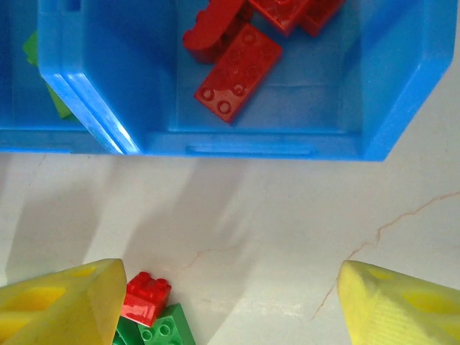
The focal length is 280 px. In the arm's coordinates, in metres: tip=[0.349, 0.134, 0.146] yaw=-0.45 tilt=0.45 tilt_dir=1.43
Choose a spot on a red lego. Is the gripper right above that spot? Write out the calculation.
Red lego: at (147, 294)
Spot straight below the gripper: (255, 209)
Error right in the image ≈ -0.081 m
Error up in the image ≈ -0.065 m
Image right, in the arm's axes = (cos(yaw), sin(yaw)) = (cos(-0.45), sin(-0.45)) = (0.900, -0.435)
Image up, in the arm's axes = (-sin(yaw), cos(yaw)) = (0.435, 0.900)
Move = error right × image right + error up × image up = -0.081 × (0.900, -0.435) + (-0.065) × (0.435, 0.900) = (-0.101, -0.023) m
New position = tip + move = (0.349, 0.134) + (-0.101, -0.023) = (0.248, 0.111) m
Length of the move = √((-0.101)² + (-0.023)²) = 0.104 m
Lined up (within 0.02 m)? 0.104 ≥ 0.02, so no
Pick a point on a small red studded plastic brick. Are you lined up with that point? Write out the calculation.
Small red studded plastic brick: at (249, 57)
Spot straight below the gripper: (255, 209)
Error right in the image ≈ -0.004 m
Error up in the image ≈ 0.110 m
Image right, in the arm's axes = (cos(yaw), sin(yaw)) = (cos(-0.45), sin(-0.45)) = (0.900, -0.435)
Image up, in the arm's axes = (-sin(yaw), cos(yaw)) = (0.435, 0.900)
Move = error right × image right + error up × image up = -0.004 × (0.900, -0.435) + 0.110 × (0.435, 0.900) = (0.044, 0.101) m
New position = tip + move = (0.349, 0.134) + (0.044, 0.101) = (0.393, 0.235) m
Length of the move = √(0.044² + 0.101²) = 0.110 m
Lined up (within 0.02 m)? 0.110 ≥ 0.02, so no
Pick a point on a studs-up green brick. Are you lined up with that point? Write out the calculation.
Studs-up green brick: at (169, 330)
Spot straight below the gripper: (255, 209)
Error right in the image ≈ -0.063 m
Error up in the image ≈ -0.092 m
Image right, in the arm's axes = (cos(yaw), sin(yaw)) = (cos(-0.45), sin(-0.45)) = (0.900, -0.435)
Image up, in the arm's axes = (-sin(yaw), cos(yaw)) = (0.435, 0.900)
Move = error right × image right + error up × image up = -0.063 × (0.900, -0.435) + (-0.092) × (0.435, 0.900) = (-0.097, -0.055) m
New position = tip + move = (0.349, 0.134) + (-0.097, -0.055) = (0.252, 0.079) m
Length of the move = √((-0.097)² + (-0.055)²) = 0.112 m
Lined up (within 0.02 m)? 0.112 ≥ 0.02, so no
